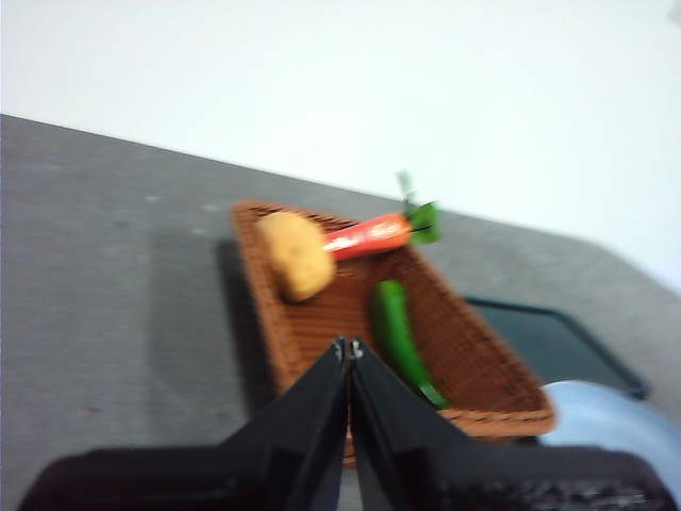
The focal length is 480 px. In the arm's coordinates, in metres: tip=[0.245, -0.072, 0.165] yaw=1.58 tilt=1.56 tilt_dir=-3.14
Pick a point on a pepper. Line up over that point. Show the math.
Pepper: at (397, 338)
Going straight down, the gripper lands: below the image
Error right in the image ≈ 0.080 m
Error up in the image ≈ 0.221 m
Image right, in the arm's axes = (cos(yaw), sin(yaw)) = (cos(1.58), sin(1.58)) = (-0.009, 1.000)
Image up, in the arm's axes = (-sin(yaw), cos(yaw)) = (-1.000, -0.009)
Move = error right * image right + error up * image up = 0.080 * (-0.009, 1.000) + 0.221 * (-1.000, -0.009) = (-0.222, 0.078) m
Goal = tip + move = (0.245, -0.072) + (-0.222, 0.078) = (0.023, 0.006) m
Distance to move = sqrt((-0.222)^2 + 0.078^2) = 0.235 m
Already lined up (within 0.02 m)? 0.235 >= 0.02, so no
